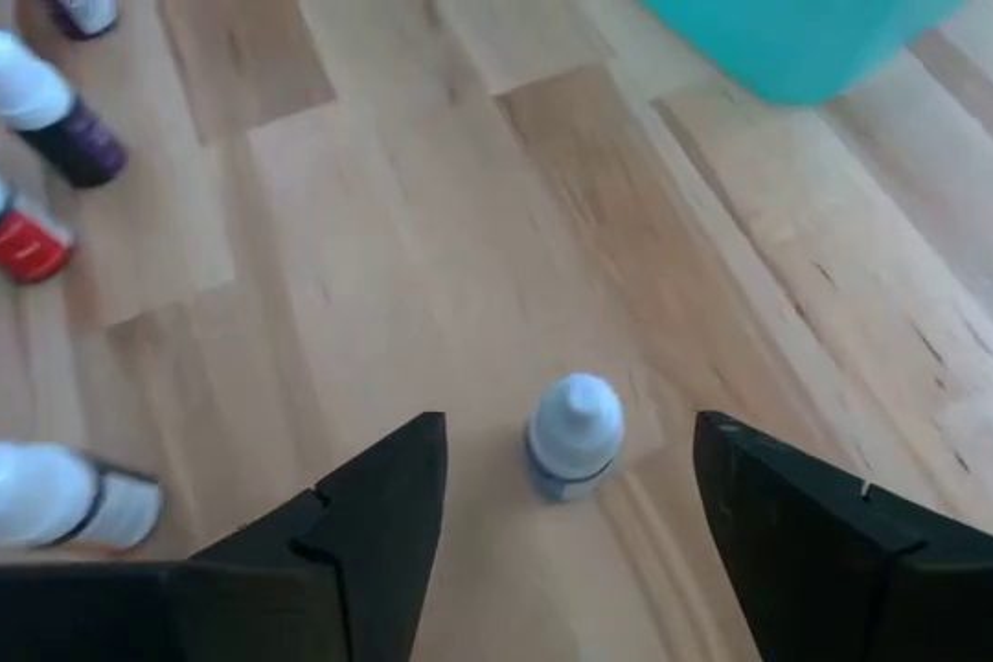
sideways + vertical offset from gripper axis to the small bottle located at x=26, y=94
Centering the claw on the small bottle located at x=26, y=94 means moving it 129 millimeters to the left and 60 millimeters up.
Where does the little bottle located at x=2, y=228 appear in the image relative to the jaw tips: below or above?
The little bottle located at x=2, y=228 appears above the jaw tips in the image.
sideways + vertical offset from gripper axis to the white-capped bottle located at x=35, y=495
Centering the claw on the white-capped bottle located at x=35, y=495 means moving it 93 millimeters to the left and 6 millimeters down.
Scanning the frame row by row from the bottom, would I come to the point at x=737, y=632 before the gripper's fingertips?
Yes.
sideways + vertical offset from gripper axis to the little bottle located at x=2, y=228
Centering the claw on the little bottle located at x=2, y=228 means moving it 133 millimeters to the left and 30 millimeters up.
